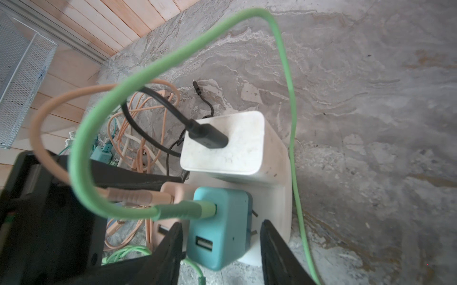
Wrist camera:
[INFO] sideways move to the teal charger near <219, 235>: Right by 0.002 m
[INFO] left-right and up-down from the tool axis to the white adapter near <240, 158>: Right by 0.013 m, up by 0.043 m
